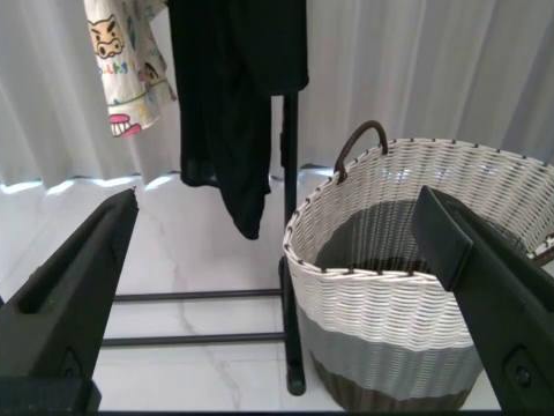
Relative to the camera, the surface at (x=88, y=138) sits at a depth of 1.29 meters.
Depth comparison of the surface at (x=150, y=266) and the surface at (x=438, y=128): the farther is the surface at (x=438, y=128).
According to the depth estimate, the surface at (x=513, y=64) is 1.23 meters from the camera.
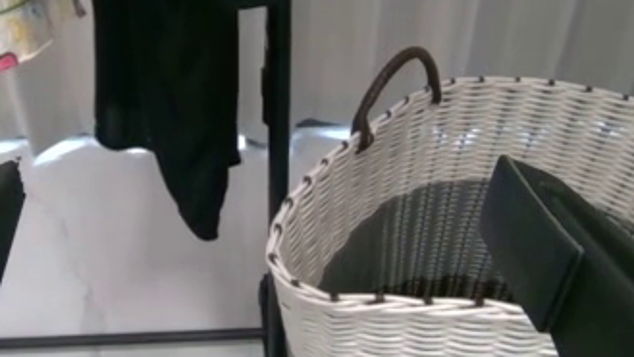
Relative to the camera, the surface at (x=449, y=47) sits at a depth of 1.38 meters.
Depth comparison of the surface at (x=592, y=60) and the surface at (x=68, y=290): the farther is the surface at (x=592, y=60).
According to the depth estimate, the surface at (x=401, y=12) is 1.33 meters from the camera.
